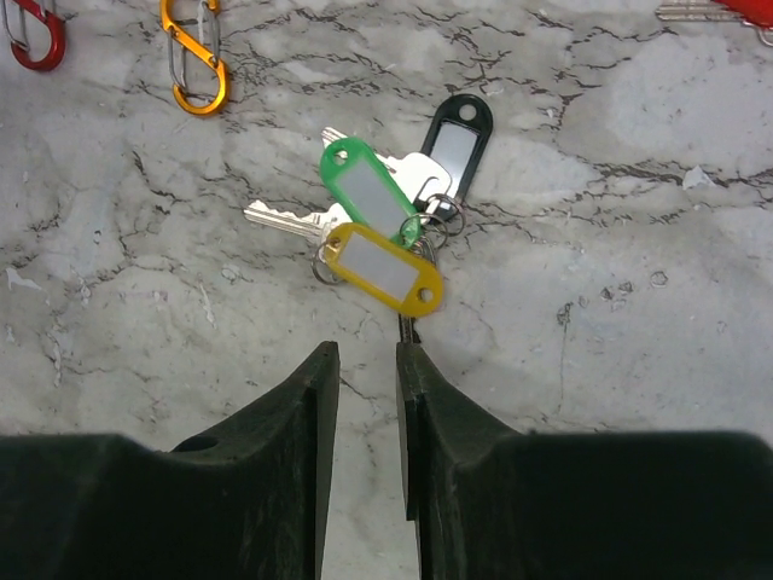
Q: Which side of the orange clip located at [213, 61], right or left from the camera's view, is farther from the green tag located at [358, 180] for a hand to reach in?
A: Left
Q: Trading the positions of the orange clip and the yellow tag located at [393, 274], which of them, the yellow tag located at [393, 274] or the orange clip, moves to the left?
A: The yellow tag
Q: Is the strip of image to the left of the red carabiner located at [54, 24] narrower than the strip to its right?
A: Yes
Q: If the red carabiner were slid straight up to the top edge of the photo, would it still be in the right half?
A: No
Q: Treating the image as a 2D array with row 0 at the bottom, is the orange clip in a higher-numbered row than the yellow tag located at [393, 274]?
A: Yes
